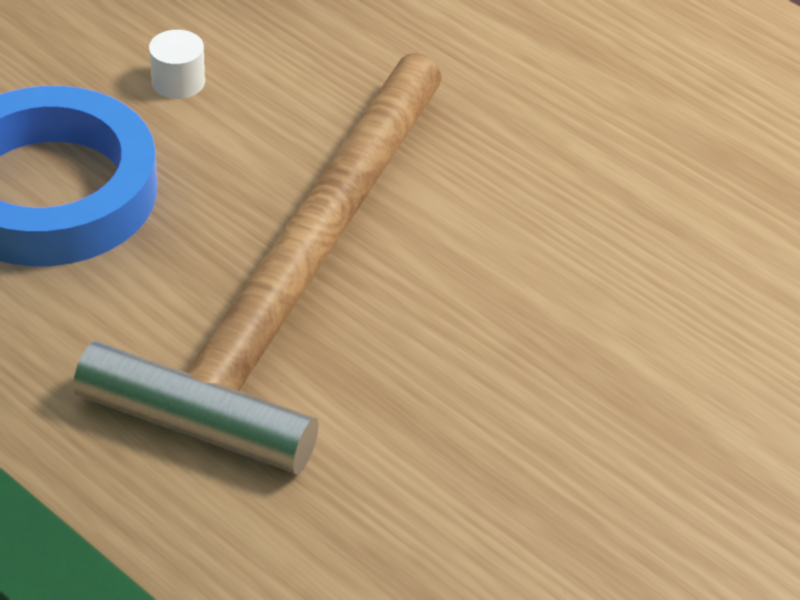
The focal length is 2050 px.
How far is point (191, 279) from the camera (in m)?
1.00
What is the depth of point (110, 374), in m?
0.92
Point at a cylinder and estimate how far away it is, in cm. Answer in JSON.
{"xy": [177, 64], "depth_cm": 107.8}
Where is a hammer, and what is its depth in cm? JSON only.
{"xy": [265, 303], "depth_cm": 95.6}
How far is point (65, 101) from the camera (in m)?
1.05
